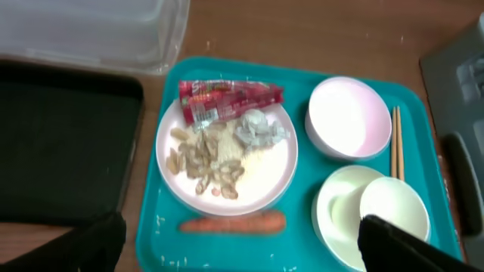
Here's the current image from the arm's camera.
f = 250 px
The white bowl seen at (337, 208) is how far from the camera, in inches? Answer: 11.9 inches
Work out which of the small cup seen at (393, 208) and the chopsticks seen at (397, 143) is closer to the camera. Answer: the small cup
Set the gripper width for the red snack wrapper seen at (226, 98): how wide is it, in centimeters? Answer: 5.2 centimeters
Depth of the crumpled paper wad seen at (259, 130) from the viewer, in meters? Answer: 0.315 meters
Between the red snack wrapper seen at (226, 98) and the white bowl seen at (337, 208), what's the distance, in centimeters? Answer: 19.7 centimeters
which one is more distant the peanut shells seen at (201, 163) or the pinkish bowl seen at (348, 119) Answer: the pinkish bowl
